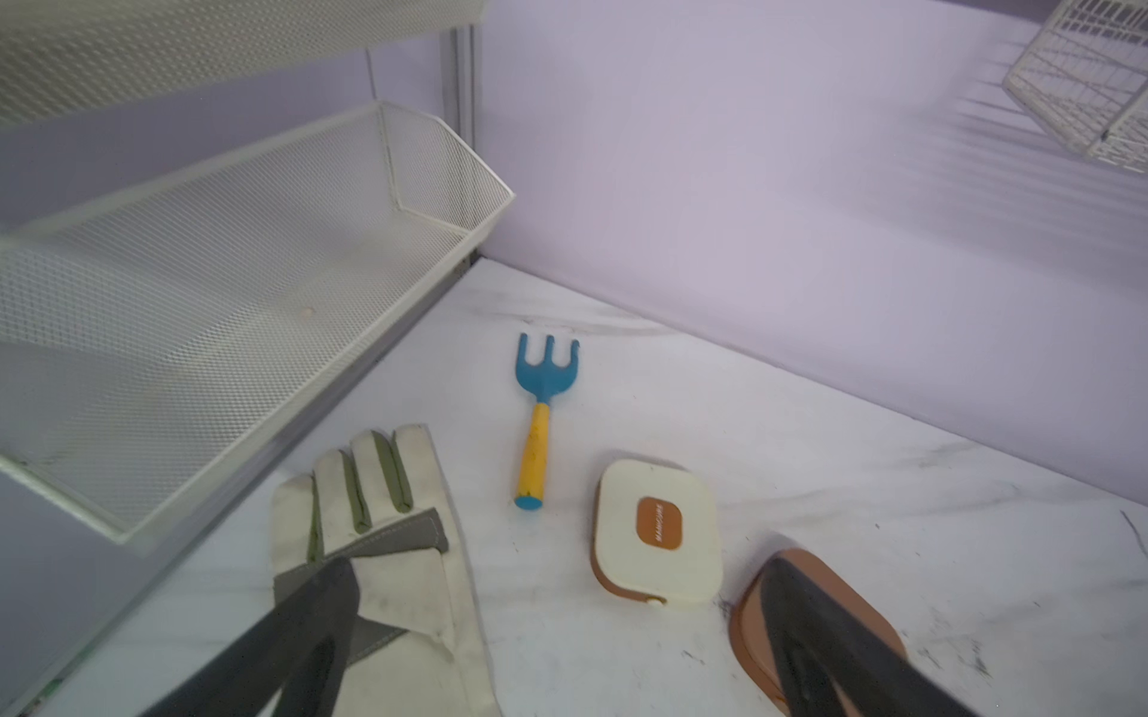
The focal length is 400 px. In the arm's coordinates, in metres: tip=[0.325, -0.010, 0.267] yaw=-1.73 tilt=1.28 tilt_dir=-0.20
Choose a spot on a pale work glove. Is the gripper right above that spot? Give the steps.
Pale work glove: at (372, 559)
Where the gripper would land: below the picture
Gap right in the picture ≈ -0.121 m
Gap up in the picture ≈ 0.089 m
Picture right, in the arm's axes = (cos(yaw), sin(yaw)) = (cos(-1.73), sin(-1.73)) = (-0.159, -0.987)
Picture up, in the arm's axes = (-sin(yaw), cos(yaw)) = (0.987, -0.159)
Move = gap right · picture right + gap up · picture up = -0.121 · (-0.159, -0.987) + 0.089 · (0.987, -0.159) = (0.107, 0.105) m
New position = tip + move = (0.325, -0.010) + (0.107, 0.105) = (0.432, 0.095) m
Distance to move = √(0.107² + 0.105²) = 0.150 m
Lined up (within 0.02 m)? 0.150 ≥ 0.02, so no
